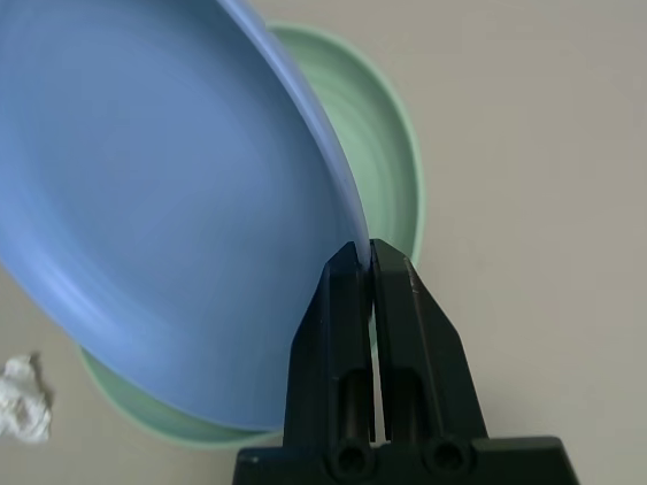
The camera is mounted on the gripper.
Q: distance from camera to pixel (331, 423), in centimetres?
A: 7.7 cm
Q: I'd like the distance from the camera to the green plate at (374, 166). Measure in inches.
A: 8.5 in
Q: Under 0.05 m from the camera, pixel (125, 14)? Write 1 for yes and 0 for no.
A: 0
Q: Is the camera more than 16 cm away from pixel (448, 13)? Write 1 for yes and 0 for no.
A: 1
